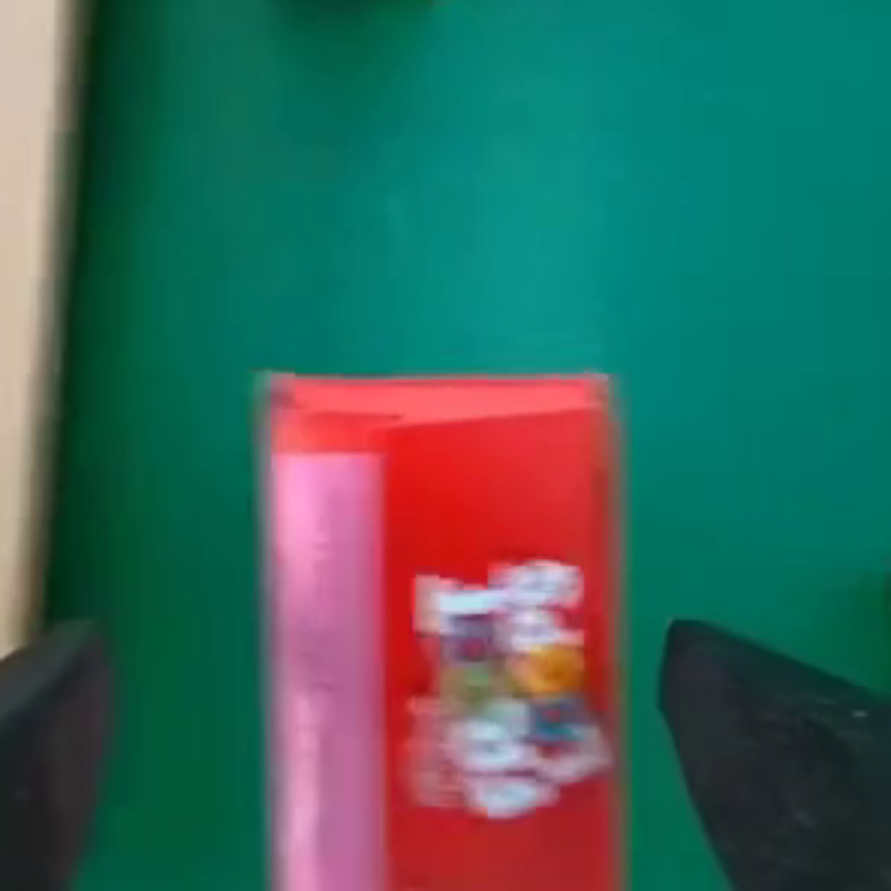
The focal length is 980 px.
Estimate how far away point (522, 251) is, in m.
0.229
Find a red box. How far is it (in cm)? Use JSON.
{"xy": [453, 787], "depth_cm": 11.0}
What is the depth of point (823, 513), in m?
0.227
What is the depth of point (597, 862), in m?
0.111
